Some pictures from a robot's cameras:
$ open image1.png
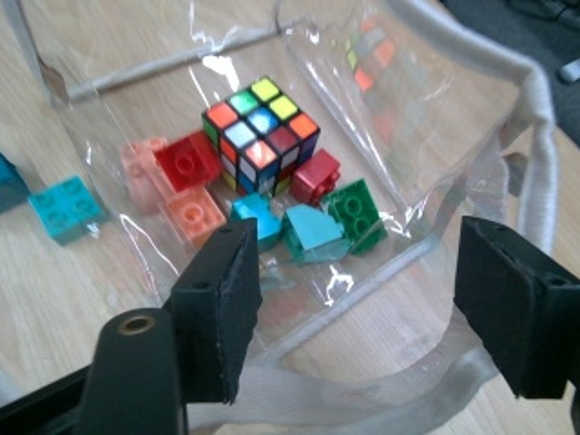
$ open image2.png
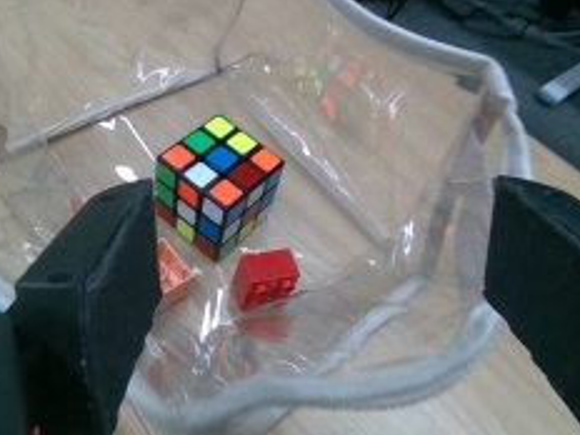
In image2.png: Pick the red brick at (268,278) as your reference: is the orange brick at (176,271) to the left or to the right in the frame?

left

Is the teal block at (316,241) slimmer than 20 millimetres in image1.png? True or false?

False

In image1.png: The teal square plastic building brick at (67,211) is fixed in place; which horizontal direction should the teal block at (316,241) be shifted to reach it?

left

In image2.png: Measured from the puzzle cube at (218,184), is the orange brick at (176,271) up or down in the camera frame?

down

